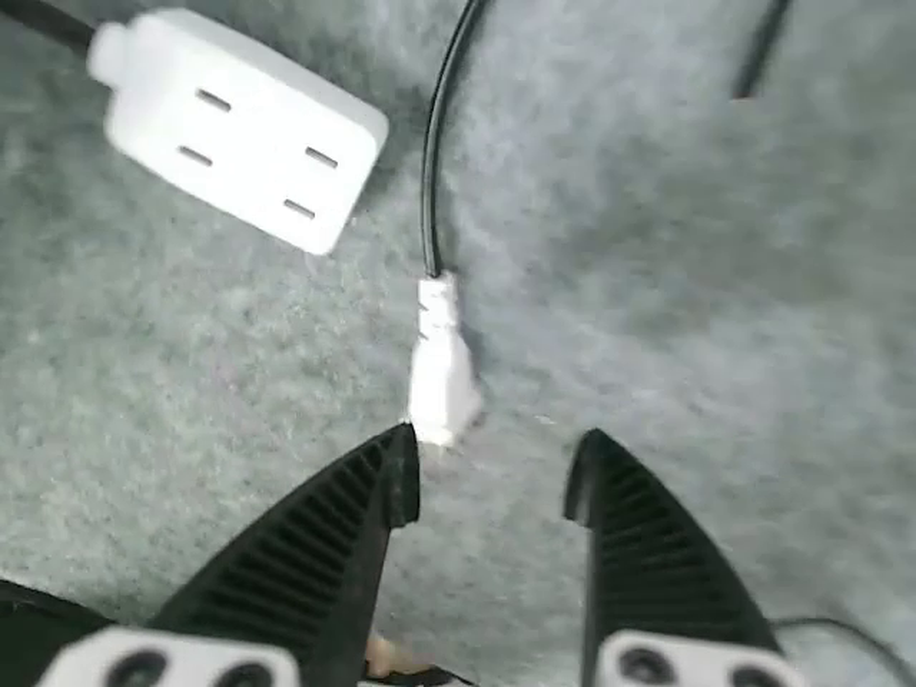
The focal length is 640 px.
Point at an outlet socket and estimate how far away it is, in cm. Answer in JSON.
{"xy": [238, 126], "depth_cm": 11.6}
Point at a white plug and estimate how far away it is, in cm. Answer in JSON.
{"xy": [441, 365], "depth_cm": 15.8}
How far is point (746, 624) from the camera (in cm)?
8.2
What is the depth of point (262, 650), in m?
0.075
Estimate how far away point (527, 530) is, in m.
0.198
